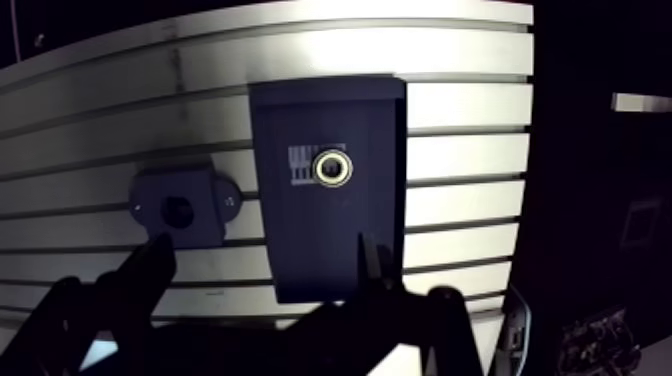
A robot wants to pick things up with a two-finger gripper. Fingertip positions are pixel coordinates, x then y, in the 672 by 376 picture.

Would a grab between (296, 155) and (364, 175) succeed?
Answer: Yes

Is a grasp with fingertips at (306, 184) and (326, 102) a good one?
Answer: No

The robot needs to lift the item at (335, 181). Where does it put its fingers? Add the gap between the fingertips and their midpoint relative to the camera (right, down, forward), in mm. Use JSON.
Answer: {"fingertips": [[299, 167], [364, 165]], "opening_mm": 57, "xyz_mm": [0, -28, 339]}

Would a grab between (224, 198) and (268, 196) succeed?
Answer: No

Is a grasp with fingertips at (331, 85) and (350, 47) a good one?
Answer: No

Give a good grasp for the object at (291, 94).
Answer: [[249, 172], [279, 170]]

